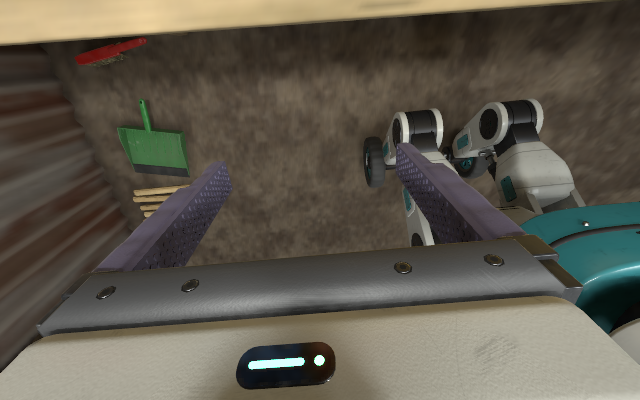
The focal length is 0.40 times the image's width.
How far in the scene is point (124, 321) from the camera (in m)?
0.07

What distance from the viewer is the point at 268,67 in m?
1.03

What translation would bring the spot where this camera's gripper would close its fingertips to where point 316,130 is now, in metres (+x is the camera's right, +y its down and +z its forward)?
(-0.009, -0.272, 0.939)

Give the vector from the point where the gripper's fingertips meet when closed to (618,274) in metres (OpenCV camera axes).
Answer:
(0.321, 0.104, 0.076)

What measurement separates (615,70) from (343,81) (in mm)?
1069

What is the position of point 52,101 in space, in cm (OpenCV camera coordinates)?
(-101.1, -37.2, 101.2)

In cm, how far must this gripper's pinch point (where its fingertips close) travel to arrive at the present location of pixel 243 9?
20.7

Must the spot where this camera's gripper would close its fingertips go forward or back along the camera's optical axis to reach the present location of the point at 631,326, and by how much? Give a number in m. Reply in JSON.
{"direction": "forward", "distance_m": 0.021}

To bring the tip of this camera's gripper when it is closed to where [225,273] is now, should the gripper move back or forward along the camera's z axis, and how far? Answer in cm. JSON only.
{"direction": "back", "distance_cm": 13.0}

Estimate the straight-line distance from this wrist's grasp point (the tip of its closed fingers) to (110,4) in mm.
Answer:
289

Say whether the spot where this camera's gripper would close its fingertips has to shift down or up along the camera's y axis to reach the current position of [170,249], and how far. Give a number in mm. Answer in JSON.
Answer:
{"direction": "down", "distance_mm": 48}

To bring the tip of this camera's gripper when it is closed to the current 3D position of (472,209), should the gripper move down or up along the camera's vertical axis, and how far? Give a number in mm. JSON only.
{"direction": "down", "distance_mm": 30}

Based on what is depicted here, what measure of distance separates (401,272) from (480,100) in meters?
1.28

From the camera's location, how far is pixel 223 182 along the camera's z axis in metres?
0.19

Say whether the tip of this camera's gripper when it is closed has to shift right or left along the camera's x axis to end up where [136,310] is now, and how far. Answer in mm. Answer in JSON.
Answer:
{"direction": "left", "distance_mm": 40}

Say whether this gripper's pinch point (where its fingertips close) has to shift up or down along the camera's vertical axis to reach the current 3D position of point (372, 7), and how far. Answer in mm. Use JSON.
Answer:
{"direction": "up", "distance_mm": 180}

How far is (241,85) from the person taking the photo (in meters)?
1.06

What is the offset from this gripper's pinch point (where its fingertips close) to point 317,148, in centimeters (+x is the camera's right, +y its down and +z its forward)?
(-0.5, -20.2, 97.8)

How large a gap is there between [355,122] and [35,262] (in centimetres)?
125.9

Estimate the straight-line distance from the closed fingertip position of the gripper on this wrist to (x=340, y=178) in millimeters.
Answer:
1056
